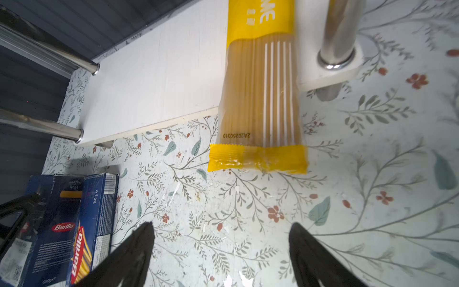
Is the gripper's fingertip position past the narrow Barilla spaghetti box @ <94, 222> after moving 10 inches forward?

yes

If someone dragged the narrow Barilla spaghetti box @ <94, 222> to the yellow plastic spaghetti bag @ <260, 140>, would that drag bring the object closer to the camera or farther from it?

closer

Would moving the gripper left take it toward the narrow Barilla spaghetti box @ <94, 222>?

yes

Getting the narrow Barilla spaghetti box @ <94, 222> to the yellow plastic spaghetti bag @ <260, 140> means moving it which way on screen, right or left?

right

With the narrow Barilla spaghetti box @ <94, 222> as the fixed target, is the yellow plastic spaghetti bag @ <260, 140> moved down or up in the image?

down

